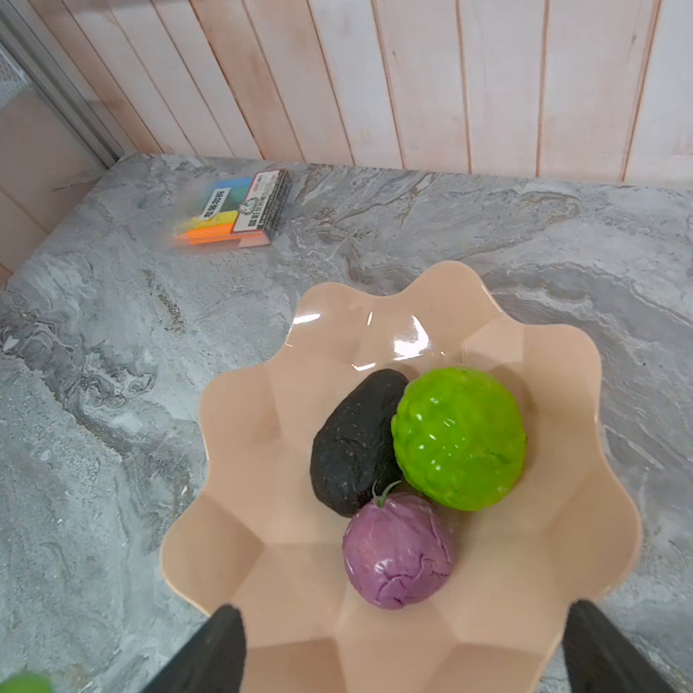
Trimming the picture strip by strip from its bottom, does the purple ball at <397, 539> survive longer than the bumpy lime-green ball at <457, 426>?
No.
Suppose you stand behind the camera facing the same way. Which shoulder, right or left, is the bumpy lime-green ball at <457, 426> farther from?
Left.
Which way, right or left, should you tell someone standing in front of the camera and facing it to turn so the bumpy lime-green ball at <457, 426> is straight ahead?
Left.
